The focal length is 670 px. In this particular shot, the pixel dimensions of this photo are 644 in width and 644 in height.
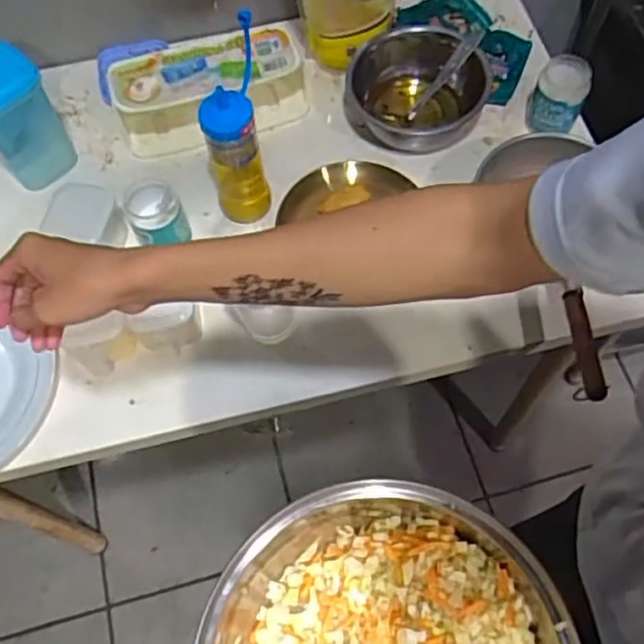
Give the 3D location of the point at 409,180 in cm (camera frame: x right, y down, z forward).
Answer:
(11.2, -18.2, 86.0)

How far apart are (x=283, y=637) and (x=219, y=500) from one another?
3.220 ft

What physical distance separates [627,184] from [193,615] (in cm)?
124.5

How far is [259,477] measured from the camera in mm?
1408

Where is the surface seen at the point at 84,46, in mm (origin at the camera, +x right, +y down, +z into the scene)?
(-365, -424, 1032)

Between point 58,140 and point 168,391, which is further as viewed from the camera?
point 58,140

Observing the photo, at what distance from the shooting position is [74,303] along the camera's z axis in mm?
467

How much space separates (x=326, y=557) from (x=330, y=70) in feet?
2.30

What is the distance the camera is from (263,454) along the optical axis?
4.625 feet

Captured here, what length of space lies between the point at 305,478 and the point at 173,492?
0.902 ft

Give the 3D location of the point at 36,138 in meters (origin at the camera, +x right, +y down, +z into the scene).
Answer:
(-0.351, -0.226, 0.828)

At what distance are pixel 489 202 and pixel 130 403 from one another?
0.50 meters

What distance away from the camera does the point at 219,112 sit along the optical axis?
71.1 cm

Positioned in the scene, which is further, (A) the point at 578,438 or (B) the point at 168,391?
(A) the point at 578,438

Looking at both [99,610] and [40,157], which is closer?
[40,157]

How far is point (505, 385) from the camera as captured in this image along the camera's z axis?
4.518 feet

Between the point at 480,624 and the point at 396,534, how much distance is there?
76 millimetres

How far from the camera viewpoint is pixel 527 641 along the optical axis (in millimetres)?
405

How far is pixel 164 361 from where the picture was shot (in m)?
0.78

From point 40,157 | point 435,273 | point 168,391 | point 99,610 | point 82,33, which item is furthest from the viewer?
point 99,610

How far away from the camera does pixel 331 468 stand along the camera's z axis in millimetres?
1426

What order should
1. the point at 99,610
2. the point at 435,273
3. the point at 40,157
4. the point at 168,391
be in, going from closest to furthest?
the point at 435,273 → the point at 168,391 → the point at 40,157 → the point at 99,610

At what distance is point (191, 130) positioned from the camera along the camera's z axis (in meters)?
0.89
